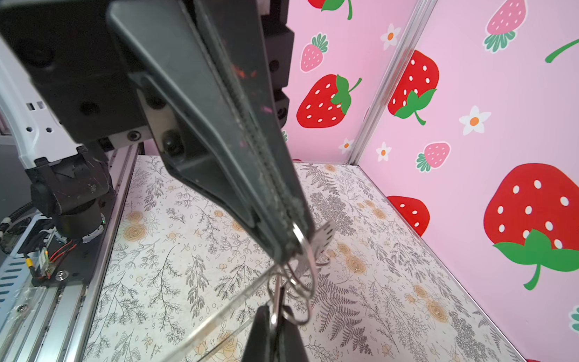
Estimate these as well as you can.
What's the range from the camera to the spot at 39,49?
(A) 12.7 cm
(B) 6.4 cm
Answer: B
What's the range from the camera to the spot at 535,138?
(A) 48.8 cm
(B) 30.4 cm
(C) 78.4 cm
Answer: A
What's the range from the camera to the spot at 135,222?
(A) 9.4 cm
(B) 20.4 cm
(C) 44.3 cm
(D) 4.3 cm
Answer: C
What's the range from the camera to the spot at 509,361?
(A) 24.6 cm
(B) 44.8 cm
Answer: B
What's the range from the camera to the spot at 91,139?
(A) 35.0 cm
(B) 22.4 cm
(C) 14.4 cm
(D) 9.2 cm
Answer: D
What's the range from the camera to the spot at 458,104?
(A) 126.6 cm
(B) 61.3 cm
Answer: B
